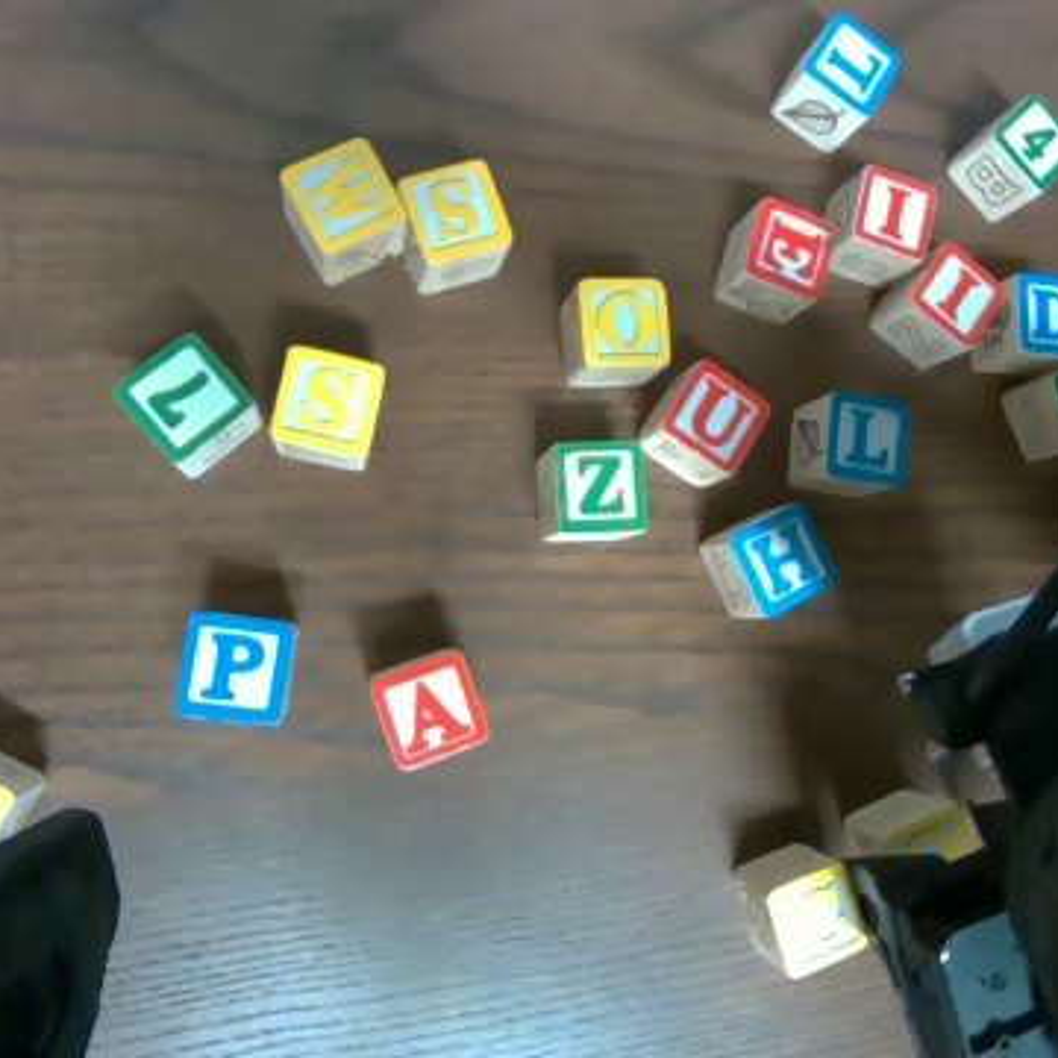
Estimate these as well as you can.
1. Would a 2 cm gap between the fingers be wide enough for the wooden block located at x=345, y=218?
No.
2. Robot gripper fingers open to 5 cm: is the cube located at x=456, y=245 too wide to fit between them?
No.
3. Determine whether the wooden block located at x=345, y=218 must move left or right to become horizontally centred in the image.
Right.
